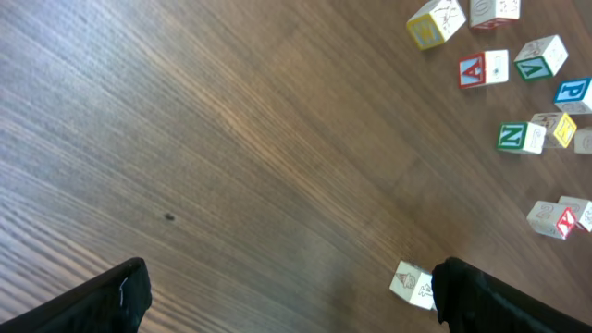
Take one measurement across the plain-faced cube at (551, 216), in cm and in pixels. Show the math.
True size ≈ 3.9 cm
Opposite edges: (547, 235), (555, 204)
Size in the image = √((555 - 547)² + (235 - 204)²) = 32 px
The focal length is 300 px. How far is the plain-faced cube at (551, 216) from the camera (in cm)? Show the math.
Depth = focal length · true size / size in the image = 300 · 3.9 / 32 = 36.6 cm
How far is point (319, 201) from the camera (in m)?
0.257
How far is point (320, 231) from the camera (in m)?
0.261
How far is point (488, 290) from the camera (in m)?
0.073
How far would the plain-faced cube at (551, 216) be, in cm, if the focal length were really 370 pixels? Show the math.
Depth = focal length · true size / size in the image = 370 · 3.9 / 32 = 45.1 cm
